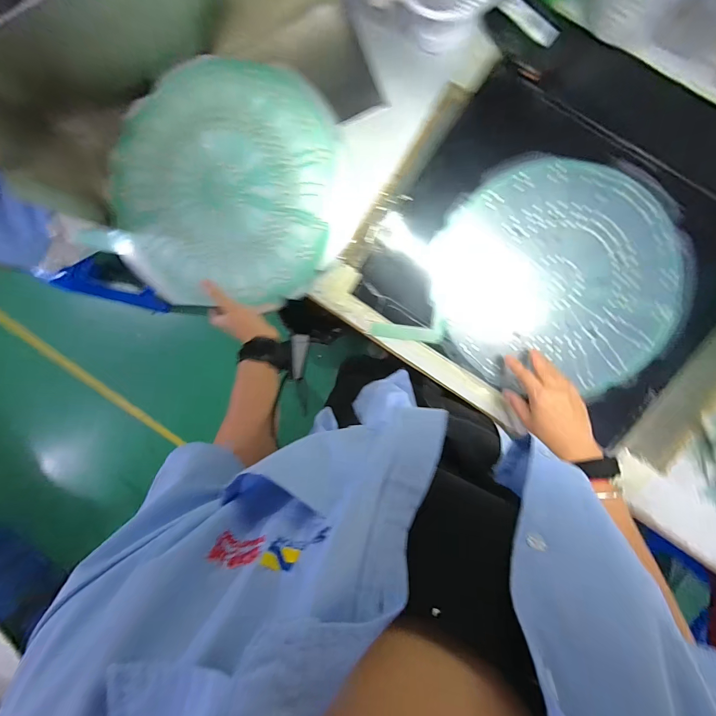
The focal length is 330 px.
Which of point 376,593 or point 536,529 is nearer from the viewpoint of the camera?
point 376,593

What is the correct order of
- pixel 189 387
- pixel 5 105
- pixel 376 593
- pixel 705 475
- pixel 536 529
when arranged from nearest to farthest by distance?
pixel 376 593 → pixel 536 529 → pixel 5 105 → pixel 705 475 → pixel 189 387

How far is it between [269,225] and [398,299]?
0.746ft

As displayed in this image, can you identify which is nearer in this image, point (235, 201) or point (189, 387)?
point (235, 201)

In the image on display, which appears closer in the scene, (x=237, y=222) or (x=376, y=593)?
(x=376, y=593)

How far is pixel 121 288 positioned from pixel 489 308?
5.111 ft

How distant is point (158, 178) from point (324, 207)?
0.249 meters

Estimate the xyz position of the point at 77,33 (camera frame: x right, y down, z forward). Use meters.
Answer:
(-0.417, -0.483, 0.495)

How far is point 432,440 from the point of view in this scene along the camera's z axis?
230 millimetres

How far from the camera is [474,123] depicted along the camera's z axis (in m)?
0.523

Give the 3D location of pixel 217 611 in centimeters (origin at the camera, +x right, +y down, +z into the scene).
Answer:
(-7.2, 12.9, 17.1)

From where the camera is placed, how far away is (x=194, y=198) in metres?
0.502

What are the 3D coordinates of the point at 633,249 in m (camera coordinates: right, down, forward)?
(0.404, -0.160, 0.491)

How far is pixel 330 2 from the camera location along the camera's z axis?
480 millimetres

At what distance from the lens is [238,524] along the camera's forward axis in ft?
0.722

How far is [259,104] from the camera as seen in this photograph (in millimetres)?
479

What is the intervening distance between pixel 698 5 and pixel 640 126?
0.136 meters

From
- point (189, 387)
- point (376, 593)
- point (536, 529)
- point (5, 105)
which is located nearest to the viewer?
point (376, 593)

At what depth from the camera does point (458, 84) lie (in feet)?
1.623

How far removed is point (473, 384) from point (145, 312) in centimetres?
161.2

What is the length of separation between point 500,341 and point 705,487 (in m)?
0.378

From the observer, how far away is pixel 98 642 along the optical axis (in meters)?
0.153

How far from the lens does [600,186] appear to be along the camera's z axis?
48.7cm
